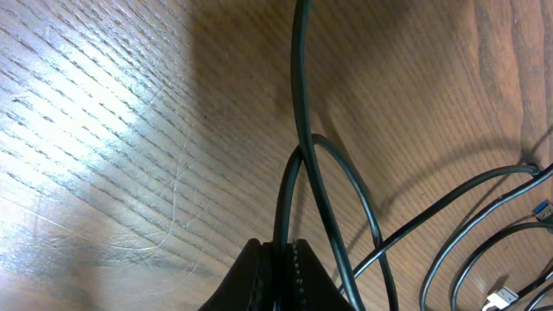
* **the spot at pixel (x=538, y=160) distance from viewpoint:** 19.2 cm
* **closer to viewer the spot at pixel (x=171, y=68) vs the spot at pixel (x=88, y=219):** the spot at pixel (x=171, y=68)
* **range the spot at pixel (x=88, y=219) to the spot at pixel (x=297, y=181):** 10.2 cm
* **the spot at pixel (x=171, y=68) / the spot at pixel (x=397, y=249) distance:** 18.6 cm
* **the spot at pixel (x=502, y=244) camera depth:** 23.5 cm
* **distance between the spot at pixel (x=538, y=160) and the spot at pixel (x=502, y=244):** 8.5 cm
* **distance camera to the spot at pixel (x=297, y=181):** 14.9 cm
